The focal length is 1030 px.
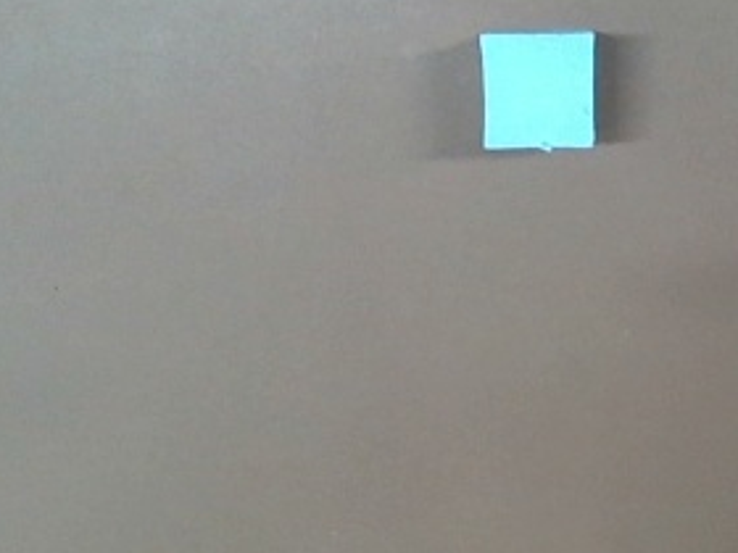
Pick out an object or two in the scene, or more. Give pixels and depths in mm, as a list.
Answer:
- blue block [539,90]: 528 mm

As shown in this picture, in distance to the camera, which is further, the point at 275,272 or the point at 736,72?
the point at 275,272

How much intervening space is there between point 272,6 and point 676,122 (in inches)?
9.51

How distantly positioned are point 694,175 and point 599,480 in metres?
0.202

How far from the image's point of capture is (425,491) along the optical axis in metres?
0.656

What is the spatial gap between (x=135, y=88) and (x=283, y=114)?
0.088 meters

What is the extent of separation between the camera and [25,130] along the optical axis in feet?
2.126

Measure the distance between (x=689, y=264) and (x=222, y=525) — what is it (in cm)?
34.4

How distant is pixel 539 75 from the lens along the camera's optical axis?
525 millimetres

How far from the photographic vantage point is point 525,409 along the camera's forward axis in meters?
0.631

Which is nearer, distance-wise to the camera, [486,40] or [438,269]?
[486,40]

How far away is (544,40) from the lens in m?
0.521

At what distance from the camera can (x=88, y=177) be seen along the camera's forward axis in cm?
64.8

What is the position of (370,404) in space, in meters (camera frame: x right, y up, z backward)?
(0.002, -0.080, -0.649)

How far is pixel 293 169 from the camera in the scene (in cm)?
62.3

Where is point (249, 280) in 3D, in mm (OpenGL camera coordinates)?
(-71, -3, -645)

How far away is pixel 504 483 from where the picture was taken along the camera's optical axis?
645 mm

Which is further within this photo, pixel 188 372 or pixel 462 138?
pixel 188 372
